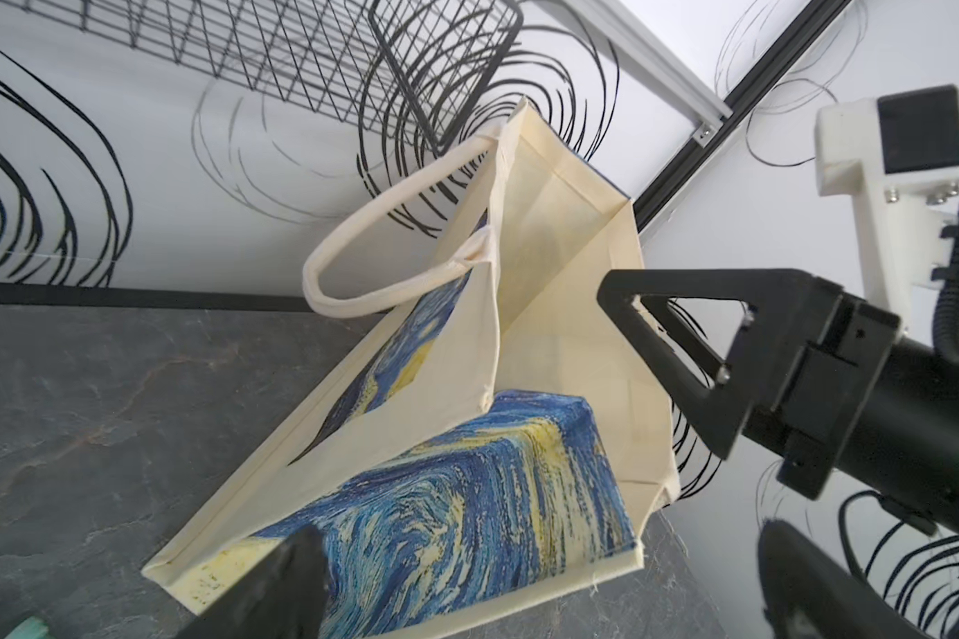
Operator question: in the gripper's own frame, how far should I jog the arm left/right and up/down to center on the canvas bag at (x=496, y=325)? left by 0.8 in, down by 1.2 in
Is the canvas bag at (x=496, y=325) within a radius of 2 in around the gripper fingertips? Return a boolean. false
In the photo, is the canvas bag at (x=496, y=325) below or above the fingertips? above
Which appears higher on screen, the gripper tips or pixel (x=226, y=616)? the gripper tips
